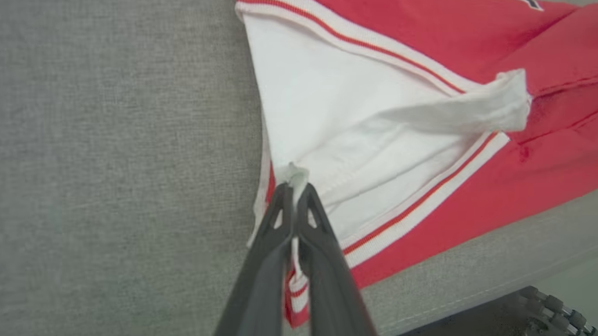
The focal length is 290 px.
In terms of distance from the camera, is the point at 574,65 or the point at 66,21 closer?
the point at 66,21

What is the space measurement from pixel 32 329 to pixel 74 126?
0.305 ft

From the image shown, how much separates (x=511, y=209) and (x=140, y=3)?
0.252m

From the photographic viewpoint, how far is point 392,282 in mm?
168

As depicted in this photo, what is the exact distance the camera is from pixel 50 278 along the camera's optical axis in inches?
4.55

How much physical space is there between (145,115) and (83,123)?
0.089 ft

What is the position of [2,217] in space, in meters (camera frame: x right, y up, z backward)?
(-0.130, -0.022, -0.111)

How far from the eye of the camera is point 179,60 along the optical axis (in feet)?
0.459

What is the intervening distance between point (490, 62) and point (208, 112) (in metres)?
0.177

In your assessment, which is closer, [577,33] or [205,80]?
[205,80]

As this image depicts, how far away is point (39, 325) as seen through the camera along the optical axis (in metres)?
0.113

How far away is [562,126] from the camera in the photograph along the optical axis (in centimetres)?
20.2

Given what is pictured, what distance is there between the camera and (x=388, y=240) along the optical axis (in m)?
0.160

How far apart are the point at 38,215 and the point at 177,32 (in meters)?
0.108

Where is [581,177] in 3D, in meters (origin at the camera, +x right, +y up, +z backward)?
(0.206, -0.007, -0.208)

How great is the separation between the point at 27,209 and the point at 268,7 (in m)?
0.145

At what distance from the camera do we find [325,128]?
14.4 cm

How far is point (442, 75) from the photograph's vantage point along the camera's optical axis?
16.7 centimetres

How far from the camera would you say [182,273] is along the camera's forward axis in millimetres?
133

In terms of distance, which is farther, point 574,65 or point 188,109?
point 574,65

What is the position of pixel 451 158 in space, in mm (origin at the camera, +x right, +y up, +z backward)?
(90, 6, -172)
